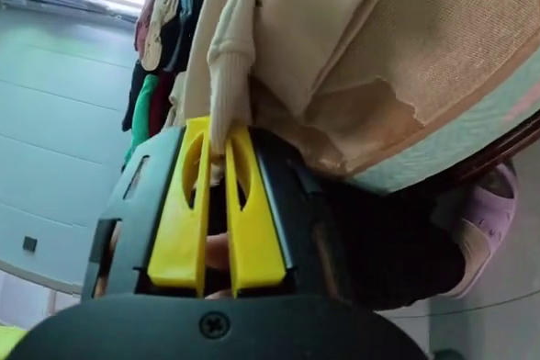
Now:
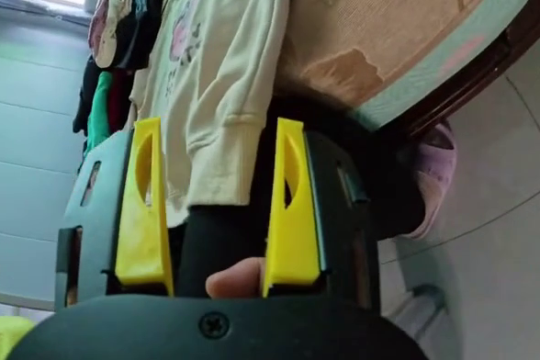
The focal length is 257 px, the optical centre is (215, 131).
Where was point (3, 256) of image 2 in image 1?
[43, 239]
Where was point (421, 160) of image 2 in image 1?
[473, 208]
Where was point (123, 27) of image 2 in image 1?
[167, 31]
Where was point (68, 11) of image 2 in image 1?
[128, 11]
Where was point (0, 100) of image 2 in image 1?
[58, 93]
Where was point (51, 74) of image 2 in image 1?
[109, 72]
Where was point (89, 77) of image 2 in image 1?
[137, 78]
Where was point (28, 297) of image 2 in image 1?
[61, 280]
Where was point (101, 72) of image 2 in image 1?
[147, 74]
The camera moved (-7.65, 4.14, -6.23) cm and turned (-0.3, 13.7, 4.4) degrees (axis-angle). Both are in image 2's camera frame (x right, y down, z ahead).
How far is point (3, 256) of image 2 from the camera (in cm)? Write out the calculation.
Match in image 1: (43, 239)
Lens distortion: too large to triangulate
Estimated depth ≈ 133.8 cm
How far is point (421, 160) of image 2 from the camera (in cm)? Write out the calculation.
Match in image 1: (473, 208)
Lens distortion: too large to triangulate
Estimated depth ≈ 50.8 cm
